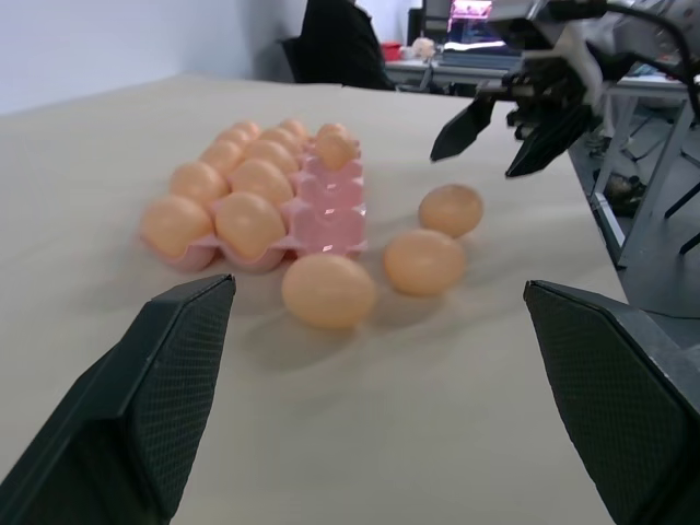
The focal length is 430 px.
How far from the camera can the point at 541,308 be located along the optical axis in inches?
3.78

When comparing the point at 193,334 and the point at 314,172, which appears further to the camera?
the point at 314,172

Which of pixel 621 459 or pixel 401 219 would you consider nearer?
pixel 621 459

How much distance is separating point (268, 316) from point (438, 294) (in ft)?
0.333

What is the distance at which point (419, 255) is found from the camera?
239 mm

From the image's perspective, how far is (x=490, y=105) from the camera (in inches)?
13.30

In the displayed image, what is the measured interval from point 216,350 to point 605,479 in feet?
0.248

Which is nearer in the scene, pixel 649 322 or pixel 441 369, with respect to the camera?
pixel 649 322

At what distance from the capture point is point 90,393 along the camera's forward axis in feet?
0.194

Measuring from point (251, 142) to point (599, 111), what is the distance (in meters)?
0.258

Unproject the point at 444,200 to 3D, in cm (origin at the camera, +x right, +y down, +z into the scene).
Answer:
(6.6, -4.4, 29.6)

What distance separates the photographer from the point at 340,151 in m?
0.364

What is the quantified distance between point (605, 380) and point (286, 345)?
172 millimetres

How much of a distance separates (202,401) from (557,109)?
312 millimetres

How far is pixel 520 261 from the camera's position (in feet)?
0.967

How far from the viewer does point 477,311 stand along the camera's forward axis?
0.249 m

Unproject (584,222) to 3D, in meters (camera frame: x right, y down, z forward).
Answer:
(0.191, -0.034, 0.345)

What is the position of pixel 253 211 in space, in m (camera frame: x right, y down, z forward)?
(-0.055, -0.031, 0.249)

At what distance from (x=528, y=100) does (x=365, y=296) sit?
0.684 ft

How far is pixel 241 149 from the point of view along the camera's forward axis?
350mm

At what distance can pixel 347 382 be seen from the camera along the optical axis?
0.661 ft

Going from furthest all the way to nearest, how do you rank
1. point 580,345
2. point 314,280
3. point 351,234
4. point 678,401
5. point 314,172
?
point 314,172, point 351,234, point 314,280, point 580,345, point 678,401

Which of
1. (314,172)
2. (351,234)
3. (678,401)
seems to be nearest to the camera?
(678,401)
